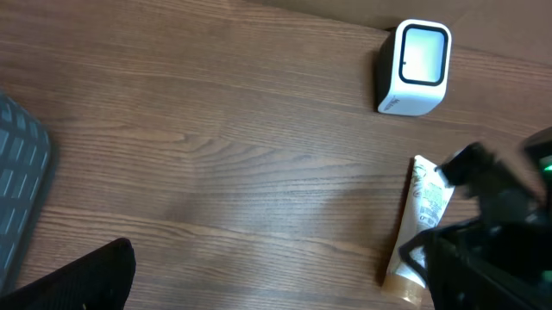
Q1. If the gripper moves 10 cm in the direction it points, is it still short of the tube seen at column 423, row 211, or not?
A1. yes

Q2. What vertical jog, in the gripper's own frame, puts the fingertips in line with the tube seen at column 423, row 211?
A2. 18.5 cm down

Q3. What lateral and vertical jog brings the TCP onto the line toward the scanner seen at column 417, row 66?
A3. 20.3 cm right / 1.0 cm up

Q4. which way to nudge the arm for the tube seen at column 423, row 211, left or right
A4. right

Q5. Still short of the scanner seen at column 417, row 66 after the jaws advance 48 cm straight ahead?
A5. no

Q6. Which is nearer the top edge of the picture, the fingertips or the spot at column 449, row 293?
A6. the fingertips

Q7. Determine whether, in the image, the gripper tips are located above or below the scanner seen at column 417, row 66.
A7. below

